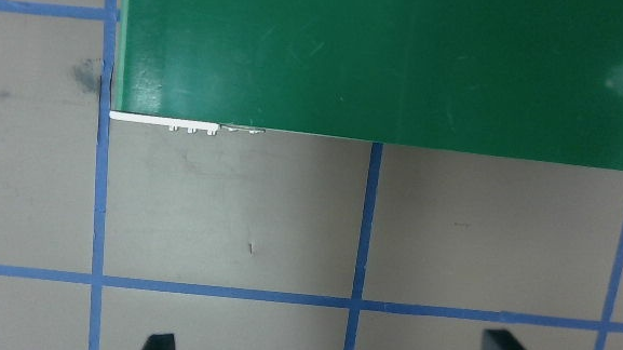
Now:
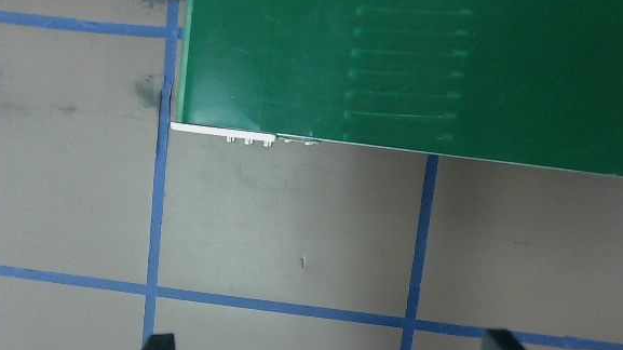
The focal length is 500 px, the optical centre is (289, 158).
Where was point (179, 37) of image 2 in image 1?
[118, 19]
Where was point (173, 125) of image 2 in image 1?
[112, 114]
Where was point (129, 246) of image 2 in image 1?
[72, 236]
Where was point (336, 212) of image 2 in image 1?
[283, 197]
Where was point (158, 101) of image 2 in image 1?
[97, 86]
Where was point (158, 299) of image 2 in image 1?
[104, 288]
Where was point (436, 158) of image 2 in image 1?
[381, 143]
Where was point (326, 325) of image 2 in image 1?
[275, 308]
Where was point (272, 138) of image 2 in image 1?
[216, 127]
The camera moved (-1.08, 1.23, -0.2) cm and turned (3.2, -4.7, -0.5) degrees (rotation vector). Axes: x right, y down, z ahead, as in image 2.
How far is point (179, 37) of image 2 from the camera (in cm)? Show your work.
Same point in image 1: (118, 19)
Lens distortion: small
Without the rotation = (118, 19) rotated by (-3.2, 4.7, 0.5) degrees = (166, 50)
Shift in x = 166 - 179 = -13 px
Pixels from centre = 166 - 289 = -123 px
Depth = (focal length × move right - pixels from centre × move ahead) / shift = (500 × (-1.08) - (-123) × (-0.2)) / (-13) = (-540 - 24.6) / (-13) = -564.6 / (-13) = 43.4 cm
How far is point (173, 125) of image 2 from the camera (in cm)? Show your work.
Same point in image 1: (112, 114)
Lens distortion: small
Without the rotation = (112, 114) rotated by (-3.2, 4.7, 0.5) degrees = (158, 141)
Shift in y = 141 - 125 = 16 px
Pixels from centre = 141 - 158 = -17 px
Depth = (focal length × move down - pixels from centre × move ahead) / shift = (500 × 1.23 - (-17) × (-0.2)) / 16 = (615 - 3.4) / 16 = 611.6 / 16 = 38.2 cm
